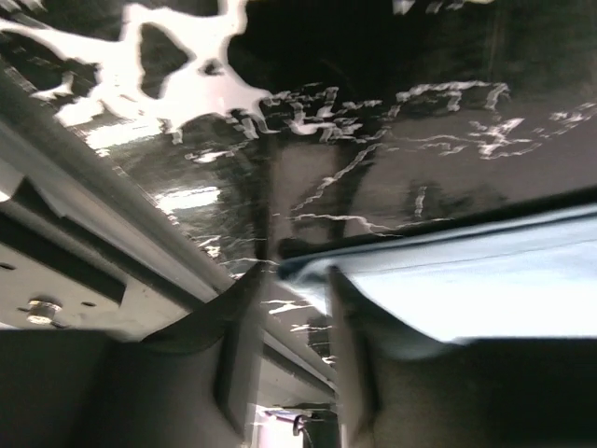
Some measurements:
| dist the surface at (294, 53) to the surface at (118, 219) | 0.089 meters. |
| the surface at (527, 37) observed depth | 0.067 meters. |
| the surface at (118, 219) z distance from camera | 0.127 meters. |
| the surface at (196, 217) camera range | 0.122 meters. |
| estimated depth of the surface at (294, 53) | 0.071 meters. |
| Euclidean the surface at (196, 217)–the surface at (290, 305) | 0.085 meters. |
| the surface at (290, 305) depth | 0.189 meters. |
